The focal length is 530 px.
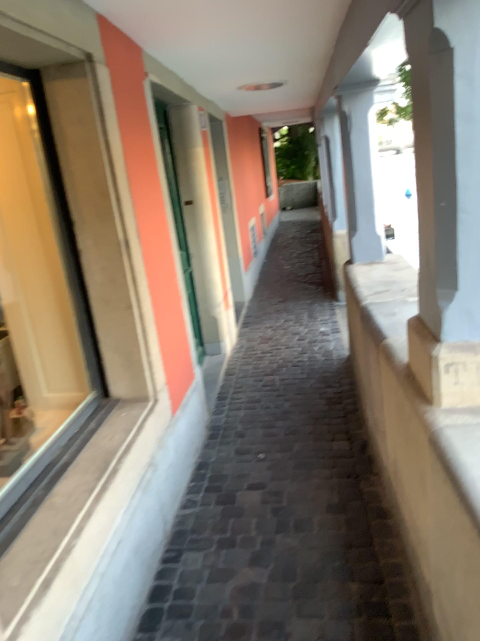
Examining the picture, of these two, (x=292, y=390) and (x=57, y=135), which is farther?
(x=292, y=390)

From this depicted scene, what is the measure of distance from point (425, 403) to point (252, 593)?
940 millimetres

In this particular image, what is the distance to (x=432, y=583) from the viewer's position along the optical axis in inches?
58.3

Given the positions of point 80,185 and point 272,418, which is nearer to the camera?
point 80,185

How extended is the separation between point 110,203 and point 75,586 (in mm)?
1356

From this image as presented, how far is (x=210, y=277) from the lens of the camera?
4.23 meters

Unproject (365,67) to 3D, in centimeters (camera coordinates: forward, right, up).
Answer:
(267, 63, 127)

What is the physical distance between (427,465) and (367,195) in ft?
7.98

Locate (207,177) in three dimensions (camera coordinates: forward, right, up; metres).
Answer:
(4.34, -0.27, 1.15)

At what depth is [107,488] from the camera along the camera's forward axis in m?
1.78

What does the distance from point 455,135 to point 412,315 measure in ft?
3.16

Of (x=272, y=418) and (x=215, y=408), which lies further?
(x=215, y=408)

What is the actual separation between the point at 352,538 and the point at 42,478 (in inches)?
47.0

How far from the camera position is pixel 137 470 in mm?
2012

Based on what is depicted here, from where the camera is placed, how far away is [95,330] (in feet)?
7.39

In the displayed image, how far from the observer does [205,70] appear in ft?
10.8

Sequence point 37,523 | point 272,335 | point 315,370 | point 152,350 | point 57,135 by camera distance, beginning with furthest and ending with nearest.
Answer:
point 272,335
point 315,370
point 152,350
point 57,135
point 37,523

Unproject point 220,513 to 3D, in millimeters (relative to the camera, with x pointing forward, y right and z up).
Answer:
(2338, -93, -860)

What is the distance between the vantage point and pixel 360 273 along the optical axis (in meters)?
3.30

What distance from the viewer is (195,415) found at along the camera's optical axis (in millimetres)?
2961

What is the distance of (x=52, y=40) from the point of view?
1.68 meters

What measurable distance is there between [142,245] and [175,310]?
0.55m

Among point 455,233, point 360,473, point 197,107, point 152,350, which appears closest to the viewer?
point 455,233
